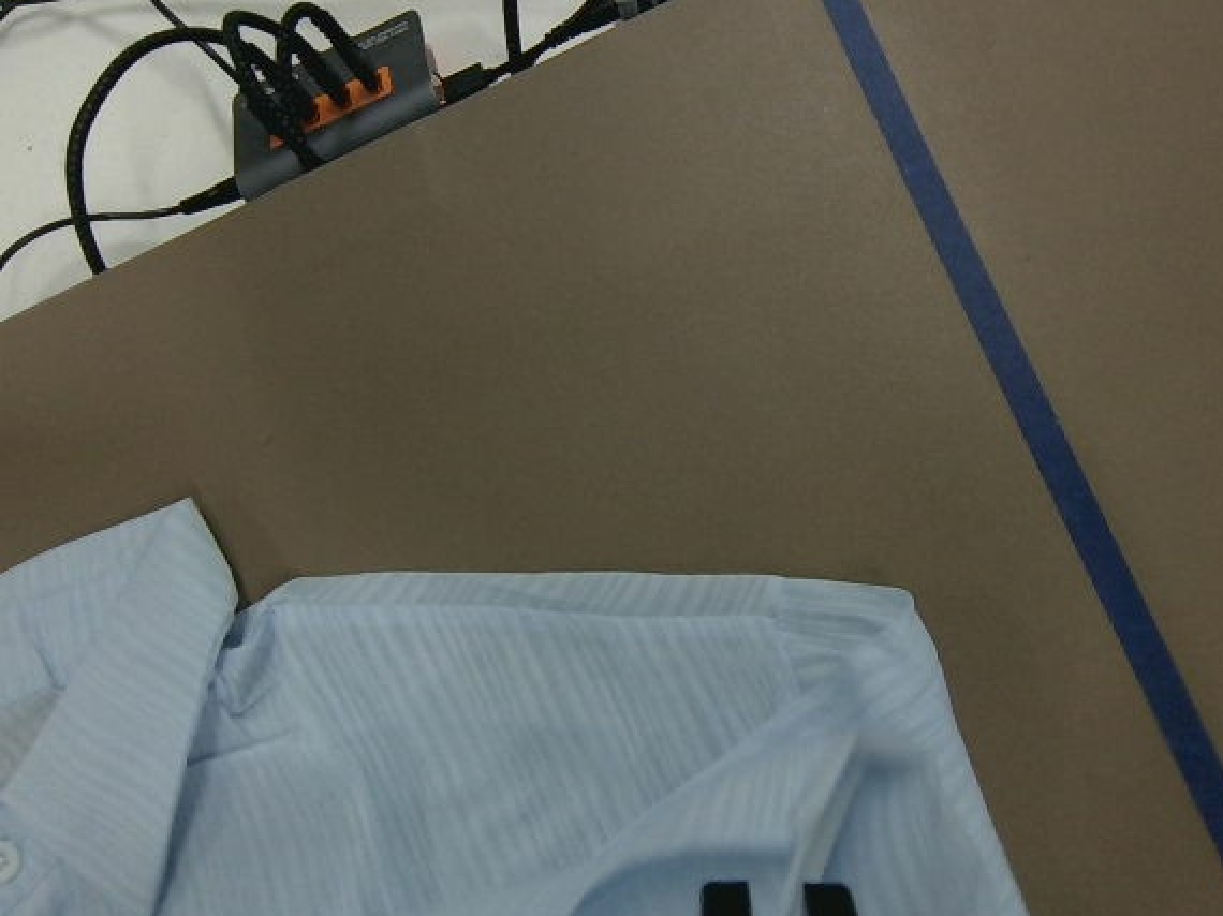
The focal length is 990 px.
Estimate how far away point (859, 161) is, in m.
0.29
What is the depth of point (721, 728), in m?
0.27
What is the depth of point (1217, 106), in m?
0.28
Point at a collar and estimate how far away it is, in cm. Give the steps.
Position in the image: (144, 597)
Opposite edges: (49, 851), (136, 519)
Apparent size = √((136 − 49)² + (851 − 519)²) = 343 px
True size ≈ 10.1 cm
Depth = focal length × true size / apparent size = 990 × 10.1 / 343 = 29.2 cm
